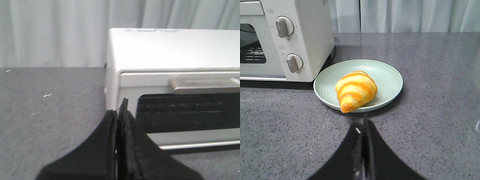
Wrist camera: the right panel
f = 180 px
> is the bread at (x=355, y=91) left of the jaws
Yes.
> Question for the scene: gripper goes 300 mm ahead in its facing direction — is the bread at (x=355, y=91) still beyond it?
No.
